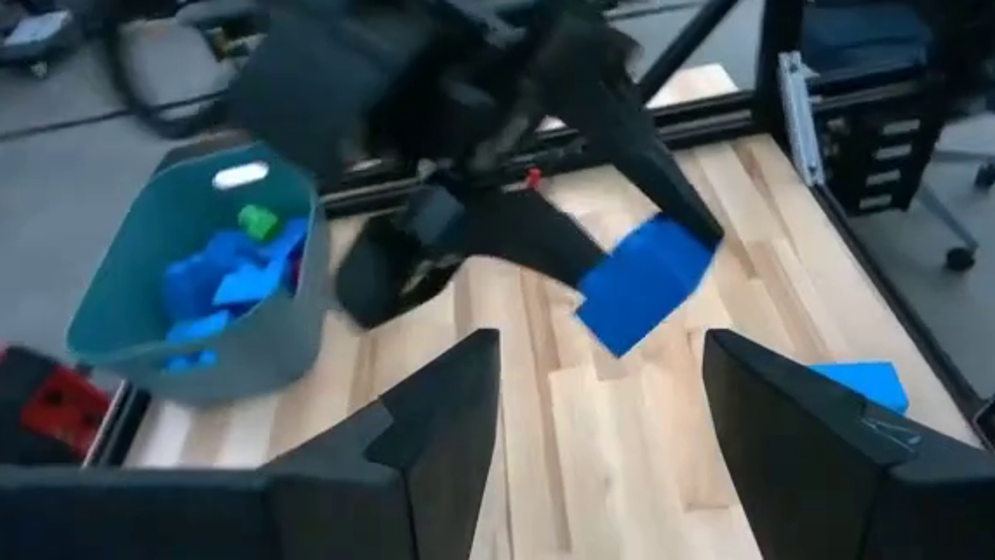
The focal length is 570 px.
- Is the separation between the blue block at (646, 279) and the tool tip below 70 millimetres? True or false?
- True
